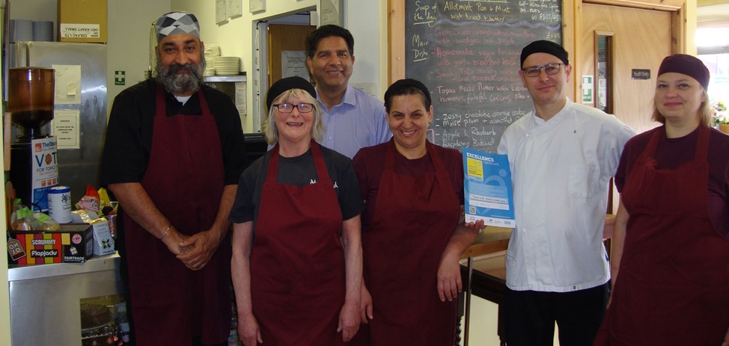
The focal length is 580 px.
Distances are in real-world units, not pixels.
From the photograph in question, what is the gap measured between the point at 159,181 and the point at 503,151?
50.4 inches

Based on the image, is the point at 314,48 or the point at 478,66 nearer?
the point at 314,48

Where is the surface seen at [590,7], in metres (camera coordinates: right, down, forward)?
(1.76, -1.30, 4.55)

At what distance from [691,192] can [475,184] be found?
2.18ft

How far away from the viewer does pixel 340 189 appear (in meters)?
1.98

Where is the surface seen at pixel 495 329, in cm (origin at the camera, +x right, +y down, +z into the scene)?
(68, 82, 306)

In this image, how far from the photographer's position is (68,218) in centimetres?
228

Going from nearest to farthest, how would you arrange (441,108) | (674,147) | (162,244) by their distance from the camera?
(674,147)
(162,244)
(441,108)

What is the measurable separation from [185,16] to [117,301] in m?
1.18

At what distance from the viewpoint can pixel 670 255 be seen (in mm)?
1745

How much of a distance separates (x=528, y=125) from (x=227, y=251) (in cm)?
125

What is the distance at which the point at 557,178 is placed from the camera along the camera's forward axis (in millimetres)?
2027

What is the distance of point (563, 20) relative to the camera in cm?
431

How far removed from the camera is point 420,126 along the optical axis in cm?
207

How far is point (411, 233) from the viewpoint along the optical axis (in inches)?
80.2

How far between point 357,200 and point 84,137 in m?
3.68

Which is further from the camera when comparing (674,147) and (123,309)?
(123,309)

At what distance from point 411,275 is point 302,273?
39 centimetres

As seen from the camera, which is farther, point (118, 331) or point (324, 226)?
point (118, 331)

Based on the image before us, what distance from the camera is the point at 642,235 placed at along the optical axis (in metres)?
1.81

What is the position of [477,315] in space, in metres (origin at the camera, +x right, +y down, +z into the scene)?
(0.58, 0.73, 2.98)

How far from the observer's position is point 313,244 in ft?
6.31

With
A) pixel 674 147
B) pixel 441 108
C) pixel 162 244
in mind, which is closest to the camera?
pixel 674 147
